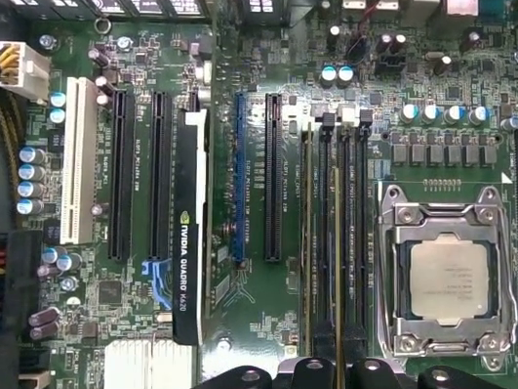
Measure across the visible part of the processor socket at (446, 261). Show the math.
Physical size ≈ 8.3 cm
Opposite edges: (446, 203), (446, 355)
Apparent size = 355 − 203 = 152 px
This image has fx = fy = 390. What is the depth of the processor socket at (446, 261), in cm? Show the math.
Distance from the camera = focal length × physical size ÷ apparent size = 390 × 8.3 ÷ 152 = 21.3 cm
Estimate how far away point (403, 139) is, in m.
0.220
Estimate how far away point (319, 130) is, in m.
0.214
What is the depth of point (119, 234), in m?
0.199
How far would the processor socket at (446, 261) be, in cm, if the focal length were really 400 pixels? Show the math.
Distance from the camera = focal length × physical size ÷ apparent size = 400 × 8.3 ÷ 152 = 21.8 cm
